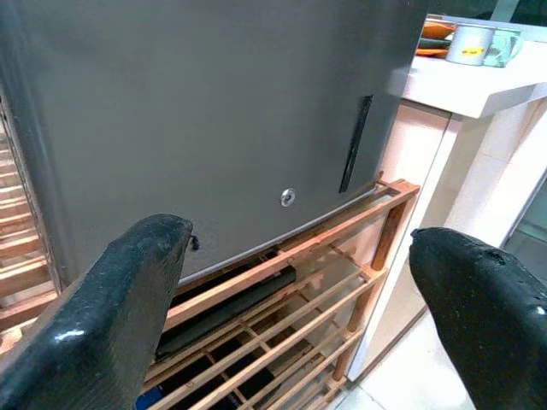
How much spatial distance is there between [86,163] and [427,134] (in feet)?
1.562

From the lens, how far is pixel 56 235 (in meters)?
0.215

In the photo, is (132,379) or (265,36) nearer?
(132,379)

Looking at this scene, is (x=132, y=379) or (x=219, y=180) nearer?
(x=132, y=379)

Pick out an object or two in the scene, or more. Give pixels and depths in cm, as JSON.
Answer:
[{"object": "small keyhole", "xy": [289, 197], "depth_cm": 35.8}]

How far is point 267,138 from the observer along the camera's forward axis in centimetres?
29.6

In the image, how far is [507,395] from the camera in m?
0.066

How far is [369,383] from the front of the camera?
0.894 m

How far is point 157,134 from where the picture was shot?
226 mm

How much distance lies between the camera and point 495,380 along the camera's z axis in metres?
0.069

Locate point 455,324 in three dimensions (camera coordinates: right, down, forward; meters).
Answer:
(0.043, 0.029, 0.081)

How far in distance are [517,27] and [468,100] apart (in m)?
0.556

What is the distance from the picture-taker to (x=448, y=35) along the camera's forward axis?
77.4cm

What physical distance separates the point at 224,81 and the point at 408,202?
42.0 cm

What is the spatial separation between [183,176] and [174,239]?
17.4 centimetres

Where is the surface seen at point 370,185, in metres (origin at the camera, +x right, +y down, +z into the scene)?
(0.135, -0.020, 0.480)

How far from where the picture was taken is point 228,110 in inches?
10.05

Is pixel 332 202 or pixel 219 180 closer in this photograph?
pixel 219 180
